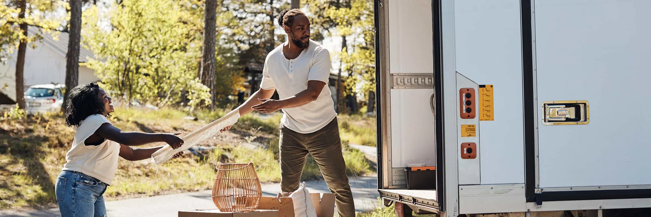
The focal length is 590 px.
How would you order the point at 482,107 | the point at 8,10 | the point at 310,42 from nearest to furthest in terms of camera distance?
the point at 482,107 < the point at 310,42 < the point at 8,10

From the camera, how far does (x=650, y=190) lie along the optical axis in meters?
3.68

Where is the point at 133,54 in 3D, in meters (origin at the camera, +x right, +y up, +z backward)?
(-4.35, 1.22, -13.34)

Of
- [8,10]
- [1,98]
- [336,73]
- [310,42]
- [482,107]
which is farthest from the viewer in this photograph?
[336,73]

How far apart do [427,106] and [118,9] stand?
9.97 m

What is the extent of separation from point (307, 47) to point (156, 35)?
992 cm

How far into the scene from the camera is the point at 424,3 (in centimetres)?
496

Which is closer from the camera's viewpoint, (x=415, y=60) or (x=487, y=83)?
(x=487, y=83)

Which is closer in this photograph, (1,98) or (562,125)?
(562,125)

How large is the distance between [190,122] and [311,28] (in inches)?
516

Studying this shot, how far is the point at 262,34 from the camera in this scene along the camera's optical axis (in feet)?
108

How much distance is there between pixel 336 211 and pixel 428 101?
7.69 feet

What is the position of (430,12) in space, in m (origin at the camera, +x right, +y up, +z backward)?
(0.88, 0.81, -4.96)

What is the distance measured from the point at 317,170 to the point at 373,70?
18.5 ft

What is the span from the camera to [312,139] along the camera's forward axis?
4.36m

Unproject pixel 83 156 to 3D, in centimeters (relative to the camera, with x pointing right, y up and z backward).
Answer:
(-150, -30, -366)

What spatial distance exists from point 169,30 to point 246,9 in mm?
16908

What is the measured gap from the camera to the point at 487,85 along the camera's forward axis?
11.7 feet

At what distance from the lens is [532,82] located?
3.59 meters

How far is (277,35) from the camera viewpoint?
30.5 meters

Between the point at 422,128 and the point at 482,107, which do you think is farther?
the point at 422,128

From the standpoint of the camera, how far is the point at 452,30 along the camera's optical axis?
359 centimetres

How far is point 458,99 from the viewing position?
11.8 feet
